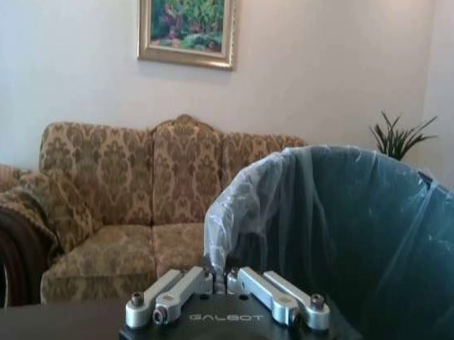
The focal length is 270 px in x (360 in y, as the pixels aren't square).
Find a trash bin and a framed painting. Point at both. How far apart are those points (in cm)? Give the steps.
Trash bin: at (347, 222), depth ≈ 31.1 cm
Framed painting: at (187, 11), depth ≈ 221.8 cm
Offset across the image ≈ 108.5 cm
Depth offset = 221.8 - 31.1 = 190.7 cm
Straight-line distance = √(offset across the image² + depth offset²) = √(108.5² + 190.7²) = 219.4 cm
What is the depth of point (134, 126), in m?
2.214
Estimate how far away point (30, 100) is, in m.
2.015
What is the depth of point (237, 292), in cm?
21.2
